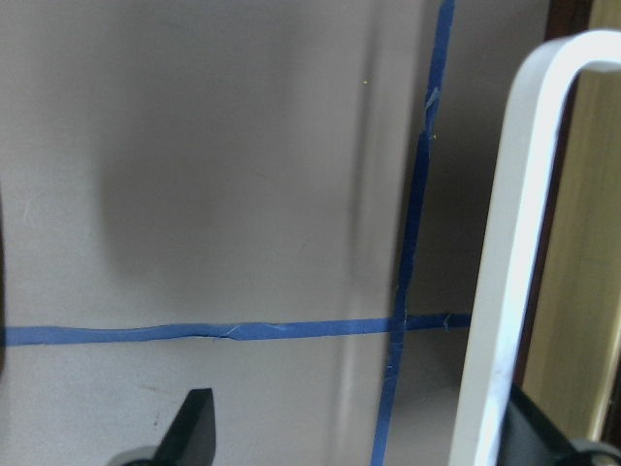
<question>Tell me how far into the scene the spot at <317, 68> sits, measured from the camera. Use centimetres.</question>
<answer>~24.0 cm</answer>
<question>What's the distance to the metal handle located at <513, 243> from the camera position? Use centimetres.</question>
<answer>~13.4 cm</answer>
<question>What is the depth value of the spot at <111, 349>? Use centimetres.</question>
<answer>~23.7 cm</answer>
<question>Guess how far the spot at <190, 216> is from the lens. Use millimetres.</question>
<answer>~235 mm</answer>
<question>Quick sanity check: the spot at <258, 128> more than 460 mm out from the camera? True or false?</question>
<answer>false</answer>
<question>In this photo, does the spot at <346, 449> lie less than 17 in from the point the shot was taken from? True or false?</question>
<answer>true</answer>
